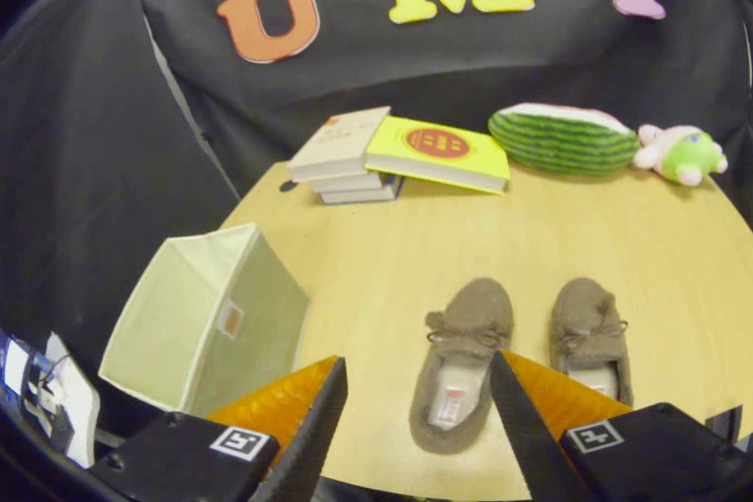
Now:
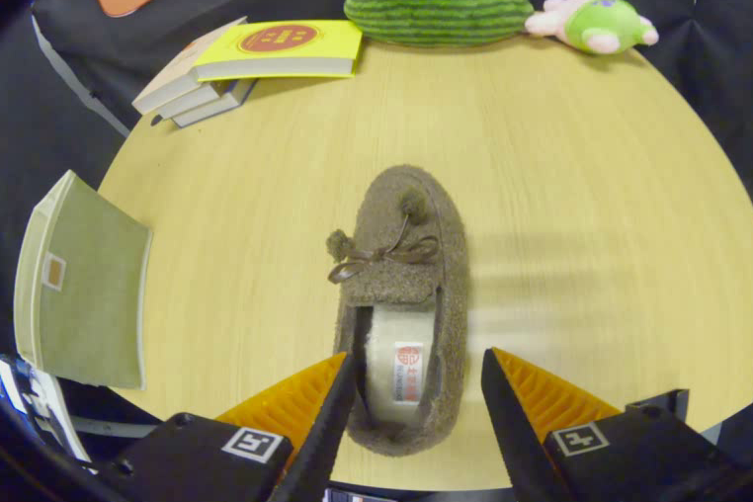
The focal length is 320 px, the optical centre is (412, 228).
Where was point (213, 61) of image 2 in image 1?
[383, 153]
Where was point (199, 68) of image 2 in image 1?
[368, 156]
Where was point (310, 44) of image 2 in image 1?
[469, 158]
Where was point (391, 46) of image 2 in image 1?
[529, 169]
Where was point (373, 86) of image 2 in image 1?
[520, 206]
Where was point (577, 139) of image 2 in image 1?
[675, 259]
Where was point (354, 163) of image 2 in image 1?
[531, 272]
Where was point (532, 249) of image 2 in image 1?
[654, 334]
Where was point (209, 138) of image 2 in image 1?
[364, 224]
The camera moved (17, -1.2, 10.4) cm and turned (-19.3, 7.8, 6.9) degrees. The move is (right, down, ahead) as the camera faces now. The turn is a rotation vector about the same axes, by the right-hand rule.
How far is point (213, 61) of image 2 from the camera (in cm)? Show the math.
Match in image 1: (383, 153)
Lens distortion: too large to triangulate
Depth by eye ≈ 36.5 cm
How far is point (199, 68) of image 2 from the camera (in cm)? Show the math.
Match in image 1: (368, 156)
Lens distortion: too large to triangulate
Depth by eye ≈ 36.7 cm
